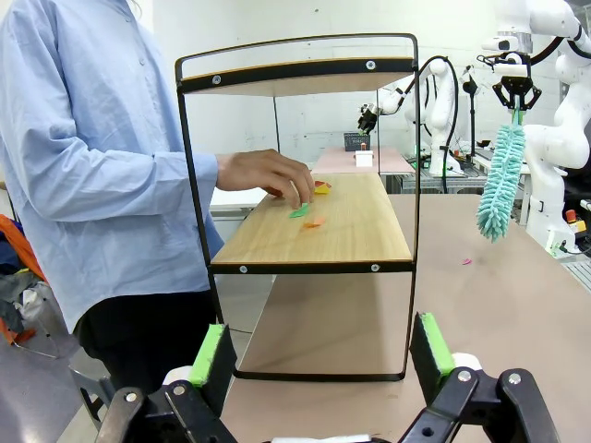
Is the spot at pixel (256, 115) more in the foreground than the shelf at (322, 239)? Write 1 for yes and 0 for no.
0
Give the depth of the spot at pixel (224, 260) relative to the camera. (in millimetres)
330 millimetres, roughly.
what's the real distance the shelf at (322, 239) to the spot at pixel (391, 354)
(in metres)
It's about 0.180 metres.
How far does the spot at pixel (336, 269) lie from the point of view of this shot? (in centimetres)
It's roughly 31.1 centimetres from the lens.
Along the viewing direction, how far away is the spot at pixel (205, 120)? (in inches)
96.4 inches, roughly.
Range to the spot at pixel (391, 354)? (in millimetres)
About 400 millimetres from the camera.
